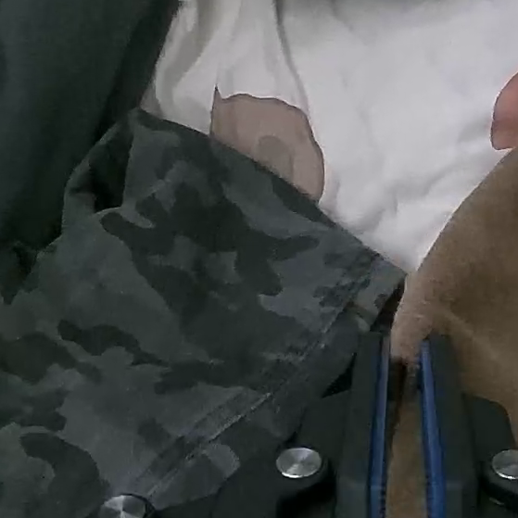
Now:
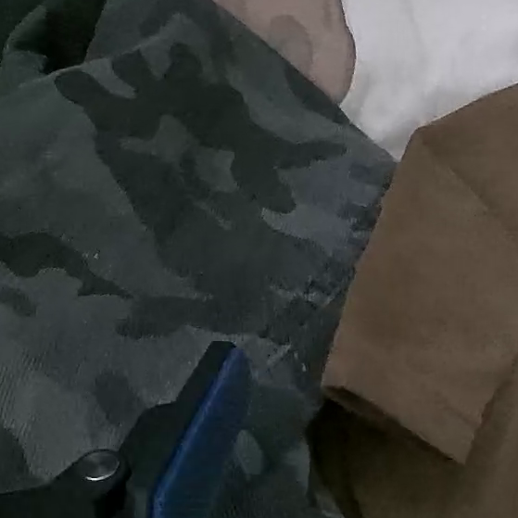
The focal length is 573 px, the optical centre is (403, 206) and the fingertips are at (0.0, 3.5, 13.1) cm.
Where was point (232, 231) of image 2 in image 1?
[237, 312]
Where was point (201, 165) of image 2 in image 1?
[210, 267]
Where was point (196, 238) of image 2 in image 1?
[212, 319]
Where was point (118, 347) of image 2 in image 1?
[153, 401]
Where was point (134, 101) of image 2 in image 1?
[154, 229]
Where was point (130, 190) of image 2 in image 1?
[160, 290]
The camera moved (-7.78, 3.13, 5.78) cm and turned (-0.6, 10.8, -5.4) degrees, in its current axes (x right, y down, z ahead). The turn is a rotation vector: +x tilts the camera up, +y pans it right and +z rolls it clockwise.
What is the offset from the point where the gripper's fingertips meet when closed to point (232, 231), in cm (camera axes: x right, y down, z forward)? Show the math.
In image 1: (237, 312)
Lens distortion: small
Without the rotation = (237, 312) rotated by (0.6, -10.8, 5.4) degrees = (102, 291)
Disparity in x = 102 - 232 = -130 px
Pixels from centre = 102 - 403 = -301 px
Depth = (focal length × move right - pixels from centre × move ahead) / disparity = (573 × (-7.78) - (-301) × 5.78) / (-130) = (-4457.94 - (-1739.78)) / (-130) = -2718.16 / (-130) = 20.9 cm
Right of the camera ≈ -6.5 cm
Down from the camera ≈ 0.9 cm
Offset = (right, down, depth) - fingertips = (-6.5, 0.9, 20.9) - (0.0, 3.5, 13.1) = (-6.5, -2.6, 7.8) cm
If I closed now, would that point be between the fingertips? no
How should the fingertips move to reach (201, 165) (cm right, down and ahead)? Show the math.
In image 1: (210, 267)
Lens distortion: small
Without the rotation = (210, 267) rotated by (0.6, -10.8, 5.4) degrees = (75, 241)
Disparity in x = 75 - 201 = -126 px
Pixels from centre = 75 - 403 = -328 px
Depth = (focal length × move right - pixels from centre × move ahead) / disparity = (573 × (-7.78) - (-328) × 5.78) / (-126) = (-4457.94 - (-1895.84)) / (-126) = -2562.1 / (-126) = 20.3 cm
Right of the camera ≈ -7.5 cm
Down from the camera ≈ -1.5 cm
Offset = (right, down, depth) - fingertips = (-7.5, -1.5, 20.3) - (0.0, 3.5, 13.1) = (-7.5, -5.0, 7.2) cm
If I closed now, would that point be between the fingertips? no
